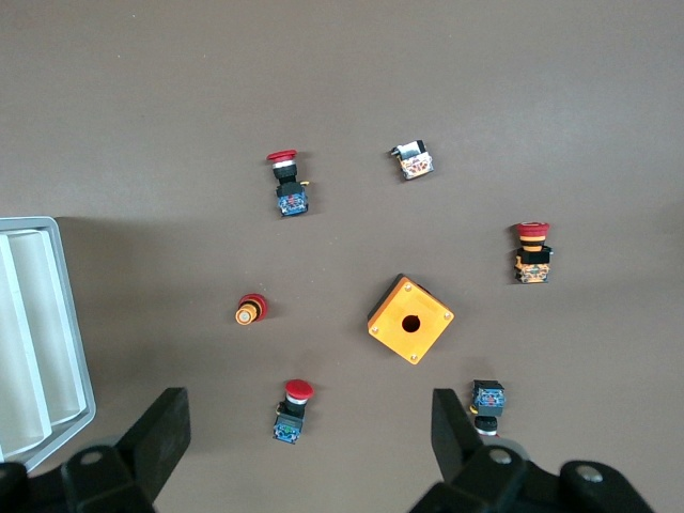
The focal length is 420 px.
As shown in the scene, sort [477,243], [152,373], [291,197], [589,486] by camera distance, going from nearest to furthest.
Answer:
[589,486] < [291,197] < [477,243] < [152,373]

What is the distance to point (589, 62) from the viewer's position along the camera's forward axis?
502 mm

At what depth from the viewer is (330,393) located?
0.571 m

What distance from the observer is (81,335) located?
56.6cm

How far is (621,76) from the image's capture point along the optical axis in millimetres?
504

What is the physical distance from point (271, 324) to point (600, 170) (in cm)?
46.8

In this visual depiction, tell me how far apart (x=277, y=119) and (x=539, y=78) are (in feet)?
1.075

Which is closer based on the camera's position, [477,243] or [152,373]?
[477,243]

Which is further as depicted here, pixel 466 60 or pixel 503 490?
pixel 466 60

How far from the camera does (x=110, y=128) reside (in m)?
0.526

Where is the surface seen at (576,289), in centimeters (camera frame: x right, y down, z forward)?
(30.5, 3.7, 54.2)

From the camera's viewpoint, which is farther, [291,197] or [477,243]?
[477,243]

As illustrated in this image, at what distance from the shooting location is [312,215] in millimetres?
536

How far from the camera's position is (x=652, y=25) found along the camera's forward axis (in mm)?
495

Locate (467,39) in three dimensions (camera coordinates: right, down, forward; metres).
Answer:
(0.149, -0.271, 0.501)

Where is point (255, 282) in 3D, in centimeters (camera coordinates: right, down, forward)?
(-11.8, 2.9, 55.0)

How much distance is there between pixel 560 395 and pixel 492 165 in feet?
1.077

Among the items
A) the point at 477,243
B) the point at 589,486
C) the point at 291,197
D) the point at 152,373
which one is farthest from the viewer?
the point at 152,373

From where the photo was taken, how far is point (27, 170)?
53.6 centimetres

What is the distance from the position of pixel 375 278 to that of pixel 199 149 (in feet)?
0.923

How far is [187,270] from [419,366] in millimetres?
337

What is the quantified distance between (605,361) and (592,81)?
0.364 metres

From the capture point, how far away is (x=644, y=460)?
0.575 metres
